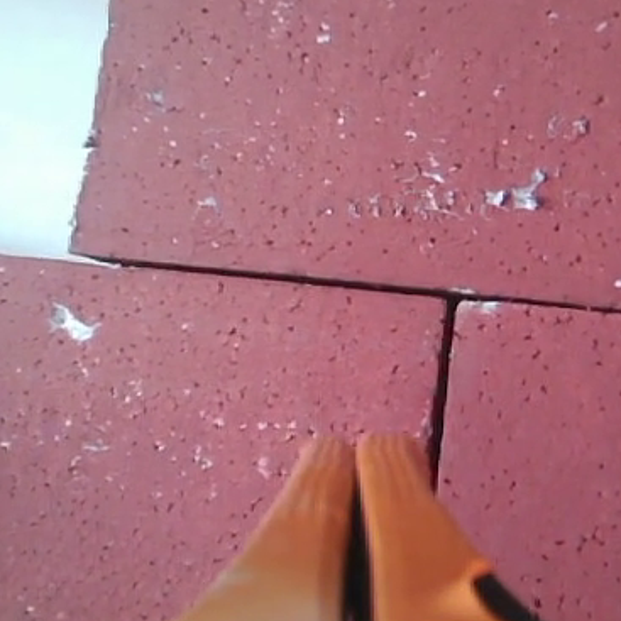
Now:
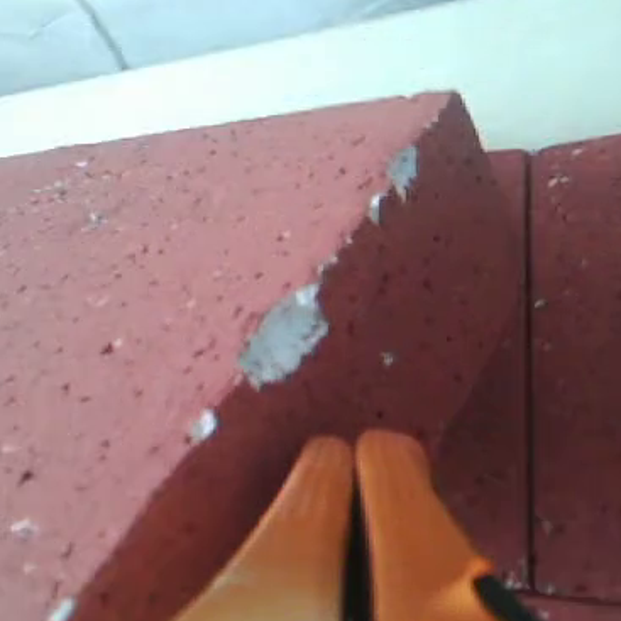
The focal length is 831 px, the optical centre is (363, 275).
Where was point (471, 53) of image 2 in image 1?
out of view
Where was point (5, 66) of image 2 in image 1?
out of view
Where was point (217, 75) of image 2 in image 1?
out of view
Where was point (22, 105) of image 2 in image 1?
out of view
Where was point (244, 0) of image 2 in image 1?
out of view
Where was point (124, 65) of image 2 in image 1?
out of view
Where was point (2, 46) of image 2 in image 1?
out of view
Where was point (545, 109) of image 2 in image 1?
out of view
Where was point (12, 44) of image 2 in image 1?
out of view
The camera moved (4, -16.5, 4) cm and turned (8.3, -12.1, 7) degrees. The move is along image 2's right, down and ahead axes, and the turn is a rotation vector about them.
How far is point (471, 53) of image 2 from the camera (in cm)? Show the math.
Same point in image 1: out of view, so can't triangulate
Depth by eye ≈ 29.8 cm
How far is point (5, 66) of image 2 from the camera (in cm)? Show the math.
Same point in image 1: out of view, so can't triangulate
Depth by eye ≈ 44.6 cm
